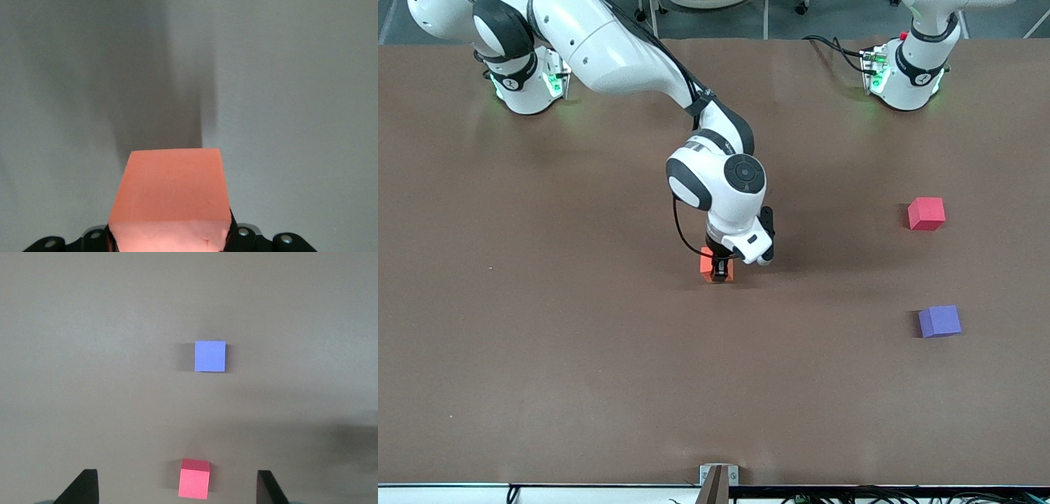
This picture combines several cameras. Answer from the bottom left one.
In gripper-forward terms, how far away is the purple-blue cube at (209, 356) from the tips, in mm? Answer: about 383 mm
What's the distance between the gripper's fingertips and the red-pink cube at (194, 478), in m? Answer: about 0.419 m
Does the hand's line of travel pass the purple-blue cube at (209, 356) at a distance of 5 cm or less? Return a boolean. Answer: false
